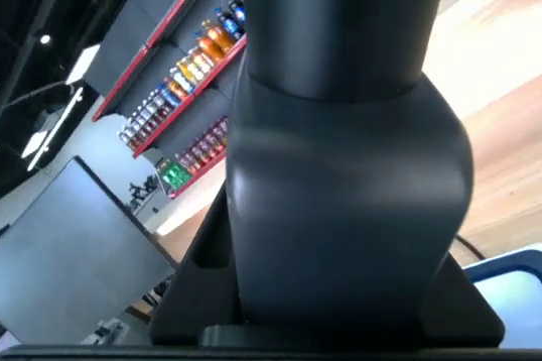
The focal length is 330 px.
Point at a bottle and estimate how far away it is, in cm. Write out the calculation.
Pixel: (216, 31)
Edges: (204, 21), (230, 47)
Apparent size = √((230 - 204)² + (47 - 21)²) = 37 px
Actual size ≈ 21.0 cm
Depth = focal length · actual size / apparent size = 330 · 21.0 / 37 = 187.3 cm
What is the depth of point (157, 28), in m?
1.843
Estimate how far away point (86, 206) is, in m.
0.614
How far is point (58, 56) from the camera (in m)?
3.867
